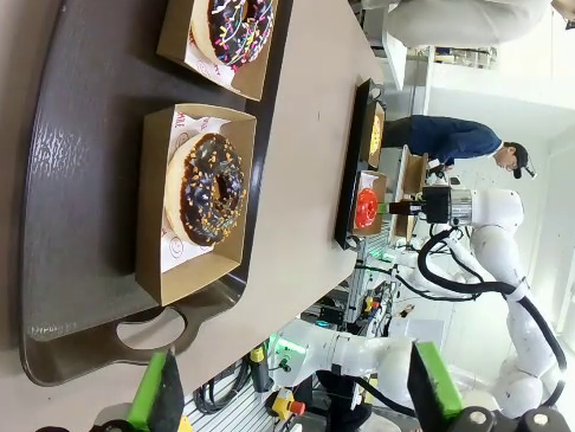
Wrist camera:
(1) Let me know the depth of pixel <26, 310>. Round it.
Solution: 22 centimetres
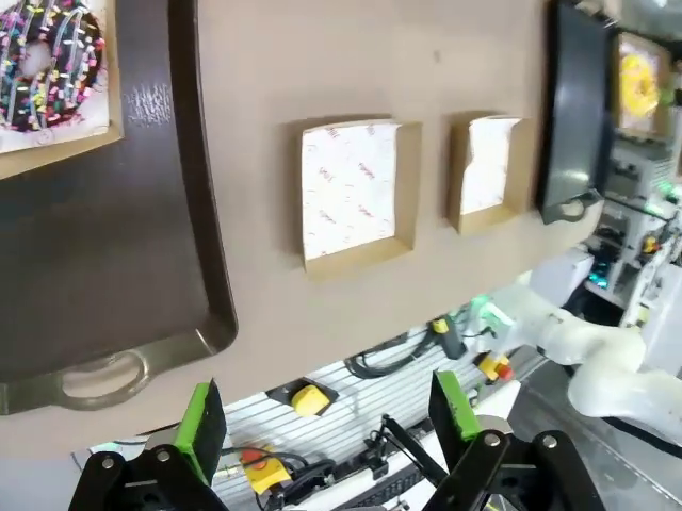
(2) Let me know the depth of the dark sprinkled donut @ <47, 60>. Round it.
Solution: 16 centimetres
